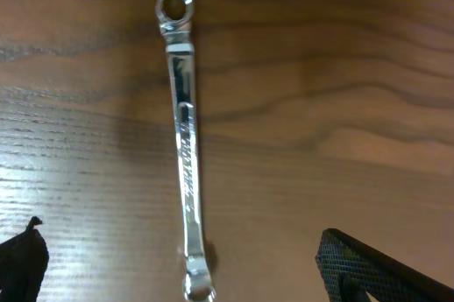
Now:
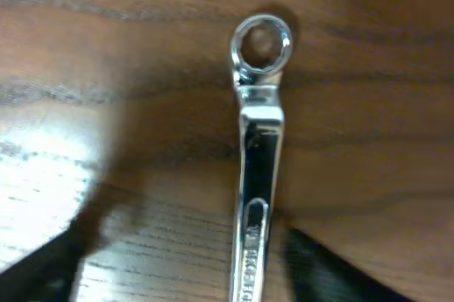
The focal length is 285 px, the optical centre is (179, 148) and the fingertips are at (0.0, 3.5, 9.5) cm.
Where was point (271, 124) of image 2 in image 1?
[185, 54]
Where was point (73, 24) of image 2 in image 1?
[52, 1]
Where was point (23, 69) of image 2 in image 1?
[19, 35]
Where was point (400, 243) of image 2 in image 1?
[281, 131]
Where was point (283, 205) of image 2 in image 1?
[203, 113]
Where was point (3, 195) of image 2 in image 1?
[12, 128]
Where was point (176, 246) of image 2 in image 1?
[139, 151]
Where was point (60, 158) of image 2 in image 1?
[51, 96]
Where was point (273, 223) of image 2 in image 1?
[199, 125]
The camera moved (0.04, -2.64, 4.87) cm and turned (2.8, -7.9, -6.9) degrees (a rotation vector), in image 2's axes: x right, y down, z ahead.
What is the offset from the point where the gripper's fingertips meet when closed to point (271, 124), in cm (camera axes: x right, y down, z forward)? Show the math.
In image 1: (185, 54)
Lens distortion: small
Corrected for the turn = (185, 54) rotated by (-2.8, 7.9, 6.9) degrees = (235, 72)
Shift in y = 72 - 124 = -52 px
Pixels from centre = 72 - 148 = -76 px
Depth = (focal length * move down - pixels from centre * move ahead) / shift = (285 * (-2.64) - (-76) * 4.87) / (-52) = (-752.4 - (-370.12)) / (-52) = -382.28 / (-52) = 7.4 cm
Right of the camera = (x - centre x) * depth / focal length = (271 - 179) * 7.4 / 285 = 2.4 cm
Down from the camera = (y - centre y) * depth / focal length = (124 - 148) * 7.4 / 285 = -0.6 cm
From the fingertips = (right, down, depth) - fingertips = (2.4, -0.6, 7.4) - (0.0, 3.5, 9.5) = (2.4, -4.1, -2.1) cm
Between the fingers? no
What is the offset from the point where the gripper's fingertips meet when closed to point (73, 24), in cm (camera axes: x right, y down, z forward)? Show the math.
In image 1: (52, 1)
Lens distortion: small
Corrected for the turn = (52, 1) rotated by (-2.8, 7.9, 6.9) degrees = (115, 13)
Shift in x = 115 - 73 = 42 px
Pixels from centre = 115 - 179 = -64 px
Depth = (focal length * move right - pixels from centre * move ahead) / shift = (285 * 0.04 - (-64) * 4.87) / 42 = (11.4 - (-311.68)) / 42 = 323.08 / 42 = 7.7 cm
Right of the camera = (x - centre x) * depth / focal length = (73 - 179) * 7.7 / 285 = -2.9 cm
Down from the camera = (y - centre y) * depth / focal length = (24 - 148) * 7.7 / 285 = -3.4 cm
From the fingertips = (right, down, depth) - fingertips = (-2.9, -3.4, 7.7) - (0.0, 3.5, 9.5) = (-2.9, -6.9, -1.8) cm
Between the fingers? no
